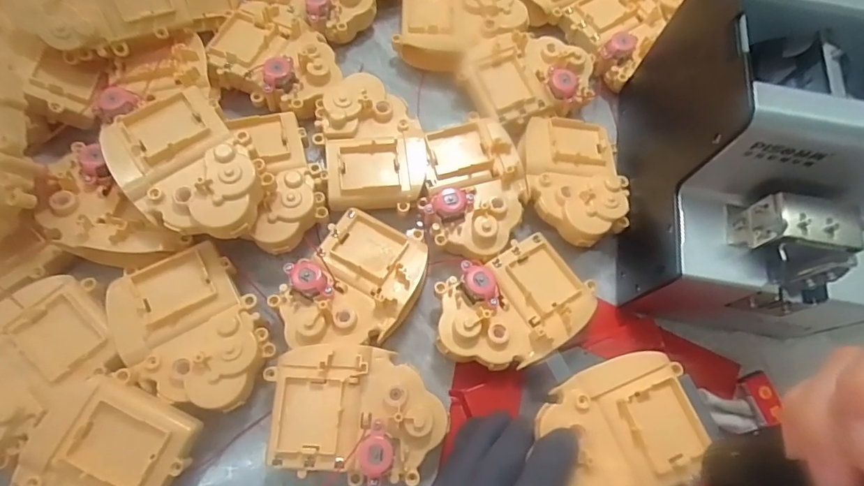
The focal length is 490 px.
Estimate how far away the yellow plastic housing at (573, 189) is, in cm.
34.4
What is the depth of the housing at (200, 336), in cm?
28.5
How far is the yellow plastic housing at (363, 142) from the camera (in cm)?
34.2
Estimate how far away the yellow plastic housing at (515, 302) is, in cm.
30.5
